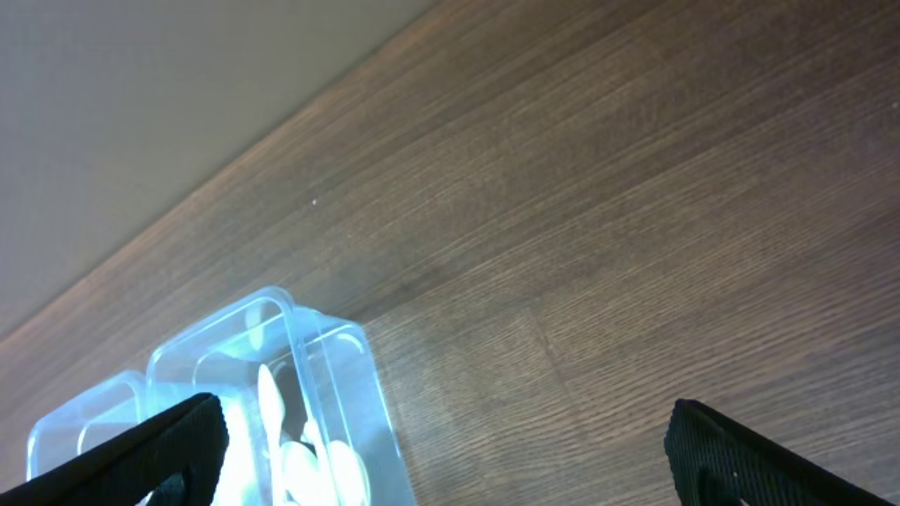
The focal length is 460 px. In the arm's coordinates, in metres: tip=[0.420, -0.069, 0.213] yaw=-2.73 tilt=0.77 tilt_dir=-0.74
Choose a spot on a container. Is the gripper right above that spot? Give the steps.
Container: pixel (270, 335)
Where the gripper would land: (573, 389)
Offset right in the picture ≈ -0.230 m
Offset up in the picture ≈ 0.038 m
Picture right, in the arm's axes = (cos(yaw), sin(yaw)) = (cos(-2.73), sin(-2.73)) = (-0.916, -0.400)
Picture up, in the arm's axes = (-sin(yaw), cos(yaw)) = (0.400, -0.916)
Move = offset right * picture right + offset up * picture up = -0.230 * (-0.916, -0.400) + 0.038 * (0.400, -0.916) = (0.226, 0.057) m
New position = tip + move = (0.420, -0.069) + (0.226, 0.057) = (0.646, -0.012) m
Distance to move = sqrt(0.226^2 + 0.057^2) = 0.233 m
Lined up (within 0.02 m)? 0.233 >= 0.02, so no
